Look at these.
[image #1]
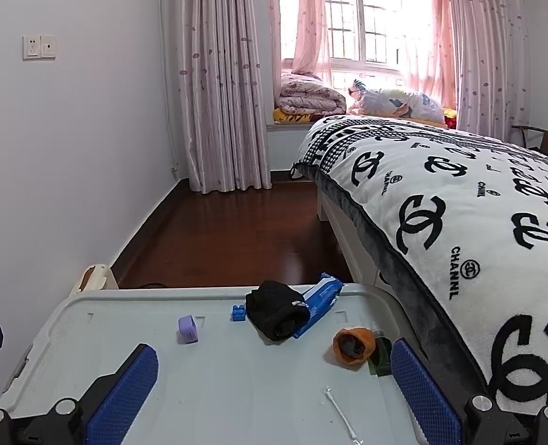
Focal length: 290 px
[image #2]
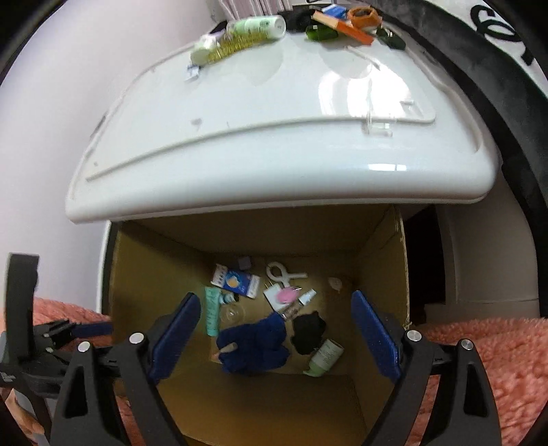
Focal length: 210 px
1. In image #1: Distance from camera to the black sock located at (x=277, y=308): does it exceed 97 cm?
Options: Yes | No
No
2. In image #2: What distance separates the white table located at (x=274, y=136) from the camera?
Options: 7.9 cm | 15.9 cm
15.9 cm
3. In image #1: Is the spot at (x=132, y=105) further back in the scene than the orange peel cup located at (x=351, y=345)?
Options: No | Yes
Yes
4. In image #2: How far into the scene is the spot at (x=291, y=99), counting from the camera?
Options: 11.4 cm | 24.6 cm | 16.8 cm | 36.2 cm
16.8 cm
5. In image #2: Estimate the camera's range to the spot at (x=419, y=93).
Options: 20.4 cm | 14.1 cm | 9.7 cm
14.1 cm
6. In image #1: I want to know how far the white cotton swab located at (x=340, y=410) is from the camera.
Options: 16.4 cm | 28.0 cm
28.0 cm
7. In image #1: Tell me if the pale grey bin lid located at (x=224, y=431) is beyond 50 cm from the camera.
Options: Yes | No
No
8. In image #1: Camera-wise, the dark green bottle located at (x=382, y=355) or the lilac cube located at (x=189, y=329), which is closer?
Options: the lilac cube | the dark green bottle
the dark green bottle
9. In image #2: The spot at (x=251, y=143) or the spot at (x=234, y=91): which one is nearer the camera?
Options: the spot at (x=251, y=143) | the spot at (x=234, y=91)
the spot at (x=251, y=143)
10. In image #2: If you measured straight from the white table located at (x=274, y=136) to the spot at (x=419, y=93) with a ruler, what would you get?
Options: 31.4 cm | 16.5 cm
16.5 cm
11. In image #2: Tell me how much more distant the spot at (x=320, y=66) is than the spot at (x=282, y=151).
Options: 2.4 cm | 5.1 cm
2.4 cm
